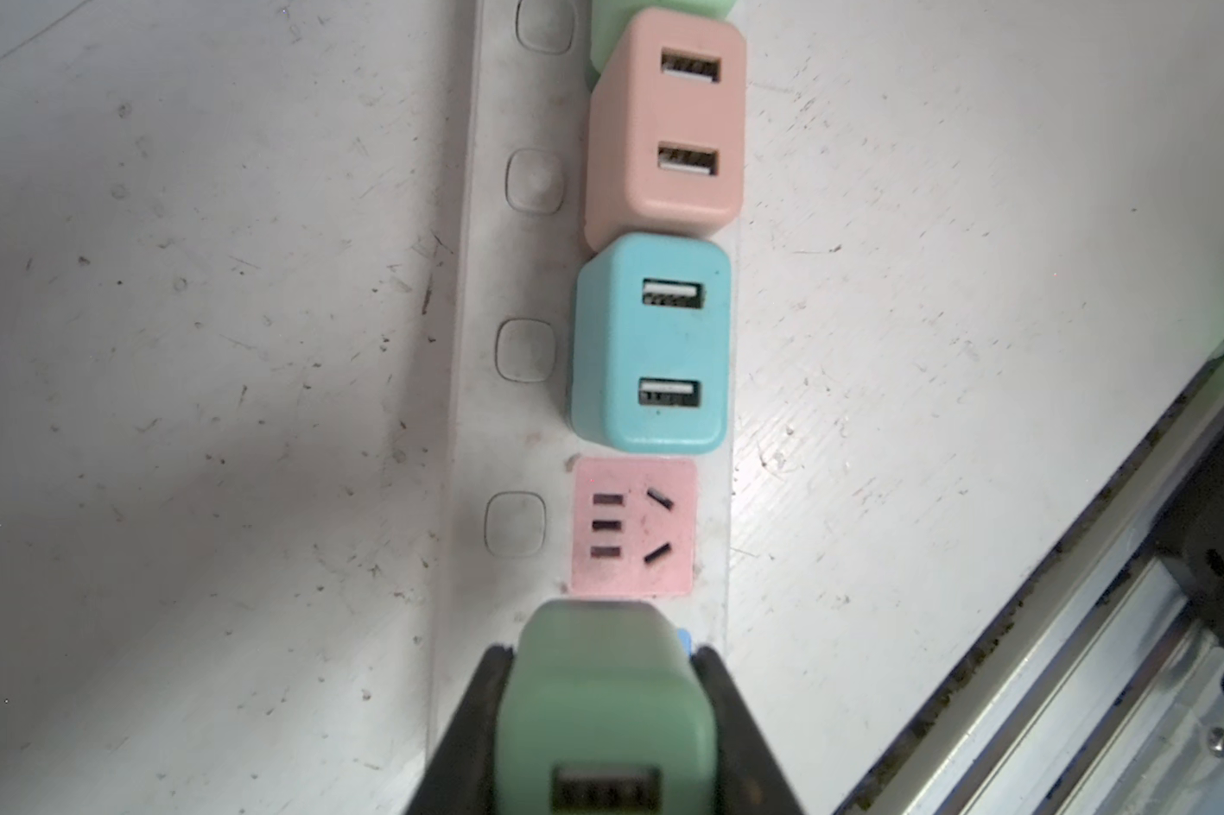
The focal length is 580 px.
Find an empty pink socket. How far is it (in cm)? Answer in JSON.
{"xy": [635, 527], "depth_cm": 15.4}
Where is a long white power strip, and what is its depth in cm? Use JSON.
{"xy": [491, 285], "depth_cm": 15.1}
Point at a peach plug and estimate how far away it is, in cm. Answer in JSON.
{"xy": [664, 128], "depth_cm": 11.4}
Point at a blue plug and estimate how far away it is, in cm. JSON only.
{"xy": [652, 344], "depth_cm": 11.2}
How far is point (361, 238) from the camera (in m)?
0.174
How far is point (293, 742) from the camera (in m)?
0.163
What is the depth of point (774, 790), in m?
0.065
